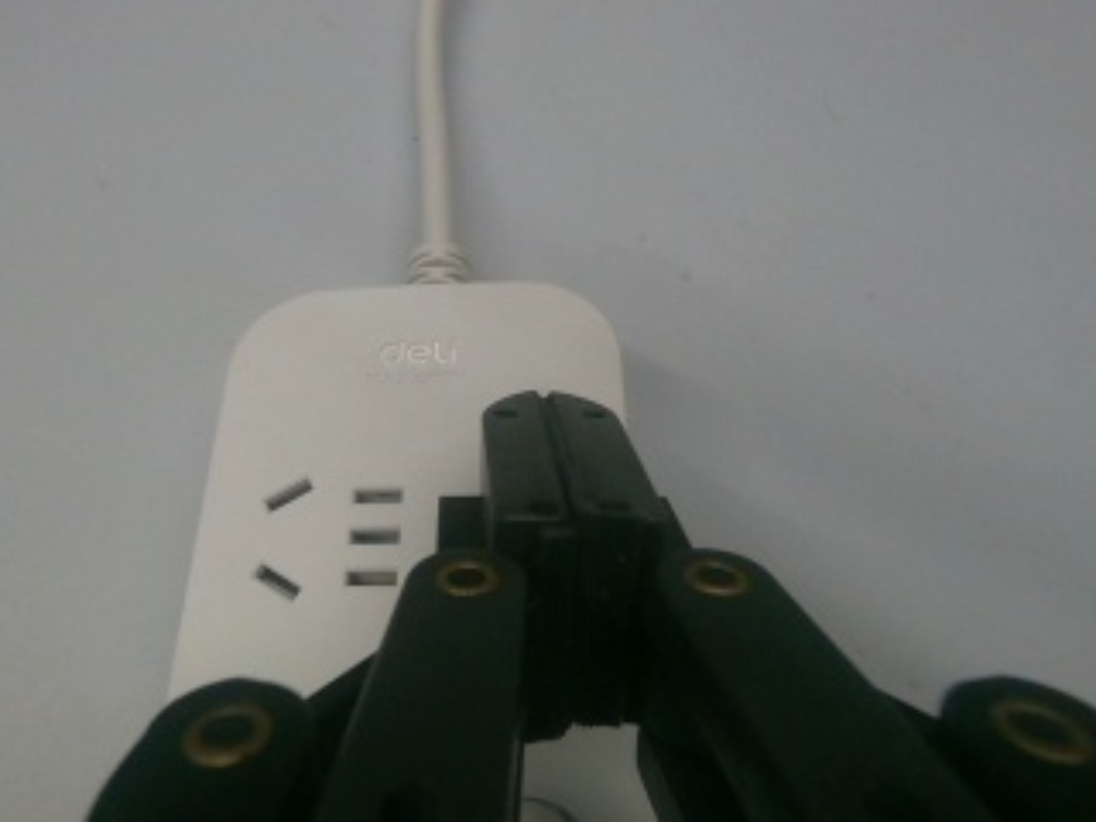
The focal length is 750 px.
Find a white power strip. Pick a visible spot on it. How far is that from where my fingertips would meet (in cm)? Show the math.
Where the fingertips would meet: at (520, 454), depth ~ 11.2 cm
White power strip: at (375, 368), depth ~ 13.7 cm
Forward = object depth - fingertip depth = 13.7 - 11.2 = 2.5 cm
Right of the fingertips ~ -2.5 cm
Down from the fingertips ~ -1.4 cm
Total distance = sqrt(forward**2 + right**2 + down**2) = sqrt(2.5**2 + (-2.5)**2 + (-1.4)**2) = 3.8 cm
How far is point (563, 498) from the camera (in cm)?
8.0
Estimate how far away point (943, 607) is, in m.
0.132
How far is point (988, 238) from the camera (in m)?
0.168
